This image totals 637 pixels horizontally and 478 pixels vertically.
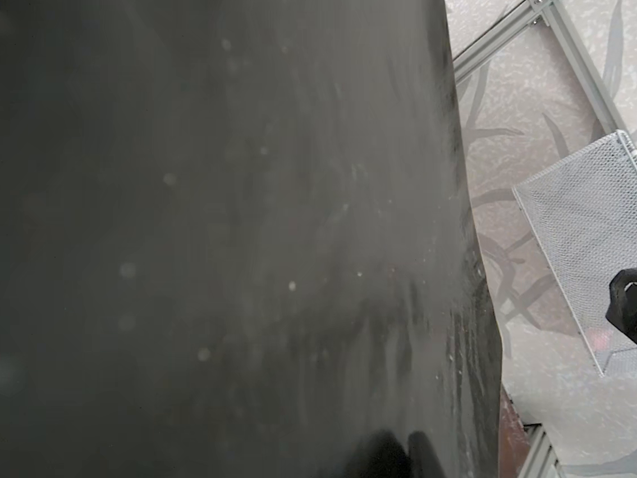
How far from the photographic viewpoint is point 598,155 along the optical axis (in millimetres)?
596

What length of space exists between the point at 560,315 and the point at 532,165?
29.3 cm

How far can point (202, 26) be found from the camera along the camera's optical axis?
5.0 centimetres

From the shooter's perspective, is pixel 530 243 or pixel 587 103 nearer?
pixel 587 103

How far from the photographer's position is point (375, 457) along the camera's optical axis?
8.0 centimetres

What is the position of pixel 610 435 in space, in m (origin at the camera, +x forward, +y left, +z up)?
(0.689, -0.589, -0.370)

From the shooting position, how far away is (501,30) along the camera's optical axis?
2.242 feet

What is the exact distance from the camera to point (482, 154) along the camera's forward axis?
77.7cm

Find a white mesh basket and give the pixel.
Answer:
(600, 241)

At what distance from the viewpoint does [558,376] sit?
74.3 centimetres

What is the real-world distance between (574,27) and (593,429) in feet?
2.406

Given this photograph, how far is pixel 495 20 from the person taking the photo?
2.220ft

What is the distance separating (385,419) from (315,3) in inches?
3.22

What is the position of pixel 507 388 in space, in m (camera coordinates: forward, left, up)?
(0.828, -0.440, -0.324)

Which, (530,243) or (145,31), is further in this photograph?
(530,243)

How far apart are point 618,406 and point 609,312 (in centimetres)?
55.7

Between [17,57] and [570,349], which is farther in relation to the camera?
[570,349]

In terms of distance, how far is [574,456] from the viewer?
0.747 meters
